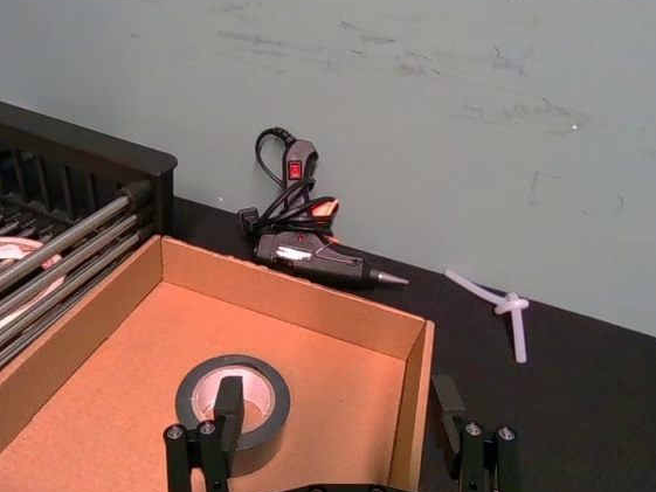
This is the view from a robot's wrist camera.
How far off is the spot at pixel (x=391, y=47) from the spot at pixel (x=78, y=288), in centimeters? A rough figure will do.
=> approximately 26 centimeters
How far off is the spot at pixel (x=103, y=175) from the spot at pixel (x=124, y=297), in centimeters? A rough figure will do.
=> approximately 9 centimeters
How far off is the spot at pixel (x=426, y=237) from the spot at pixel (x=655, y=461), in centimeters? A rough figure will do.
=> approximately 21 centimeters
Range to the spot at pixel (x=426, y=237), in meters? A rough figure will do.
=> approximately 0.39 meters
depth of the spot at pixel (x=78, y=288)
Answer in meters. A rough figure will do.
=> approximately 0.27 meters
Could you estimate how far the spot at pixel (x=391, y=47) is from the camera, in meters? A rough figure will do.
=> approximately 0.32 meters
